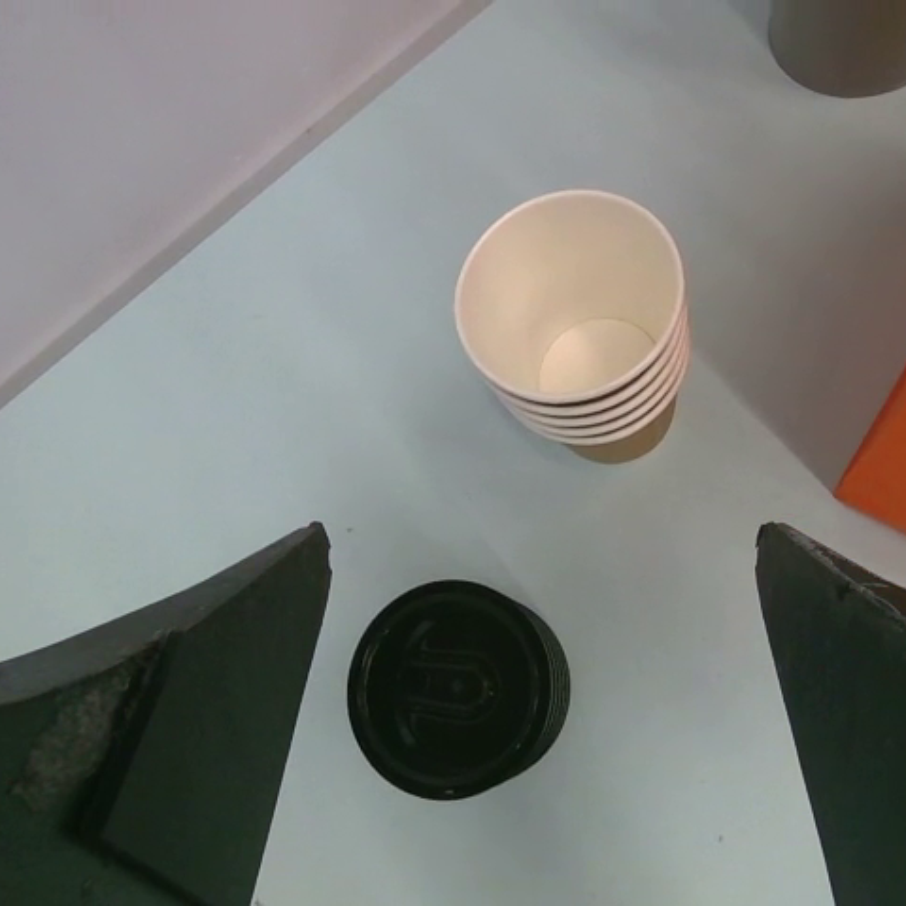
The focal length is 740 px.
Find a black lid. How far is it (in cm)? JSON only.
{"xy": [459, 684], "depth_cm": 32.3}
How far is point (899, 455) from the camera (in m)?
0.272
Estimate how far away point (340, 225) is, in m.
0.484
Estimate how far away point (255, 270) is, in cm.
49.0
